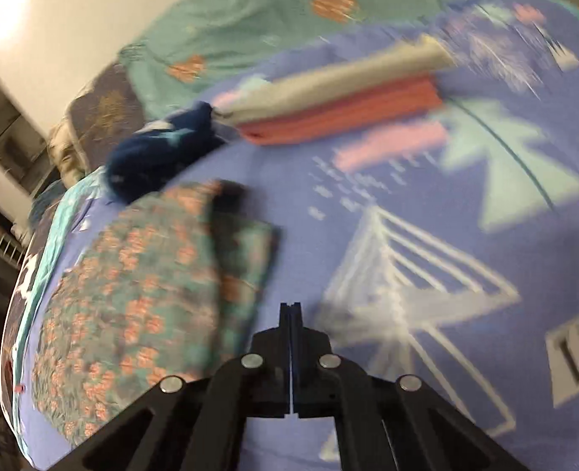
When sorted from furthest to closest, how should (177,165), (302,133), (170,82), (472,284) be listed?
1. (170,82)
2. (177,165)
3. (302,133)
4. (472,284)

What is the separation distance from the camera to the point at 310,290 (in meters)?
0.146

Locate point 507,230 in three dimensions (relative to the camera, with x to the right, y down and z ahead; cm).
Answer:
(11.6, -0.4, 10.1)

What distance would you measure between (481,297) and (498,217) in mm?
47

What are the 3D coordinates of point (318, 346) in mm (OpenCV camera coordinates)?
(11, 41, 89)

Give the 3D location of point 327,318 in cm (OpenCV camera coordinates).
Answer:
(2.0, 4.4, 13.1)

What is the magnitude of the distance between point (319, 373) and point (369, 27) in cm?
69.6

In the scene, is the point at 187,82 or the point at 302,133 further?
the point at 187,82

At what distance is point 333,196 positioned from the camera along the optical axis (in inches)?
6.97

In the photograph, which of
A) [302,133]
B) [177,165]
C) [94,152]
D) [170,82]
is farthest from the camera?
[94,152]

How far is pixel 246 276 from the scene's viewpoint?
160 mm

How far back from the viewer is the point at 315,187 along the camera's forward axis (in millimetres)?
191

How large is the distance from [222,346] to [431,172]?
17.0 centimetres

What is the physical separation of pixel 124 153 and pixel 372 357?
1.215 feet

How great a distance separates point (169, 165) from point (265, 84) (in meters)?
0.275

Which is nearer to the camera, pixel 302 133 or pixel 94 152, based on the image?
pixel 302 133

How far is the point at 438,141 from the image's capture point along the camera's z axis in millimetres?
158

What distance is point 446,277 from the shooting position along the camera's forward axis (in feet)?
0.361

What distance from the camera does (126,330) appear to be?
7.30 inches

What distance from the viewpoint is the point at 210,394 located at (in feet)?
0.193

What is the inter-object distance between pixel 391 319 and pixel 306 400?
2.65 inches

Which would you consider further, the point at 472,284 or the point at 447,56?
the point at 447,56

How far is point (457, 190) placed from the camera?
0.427 ft
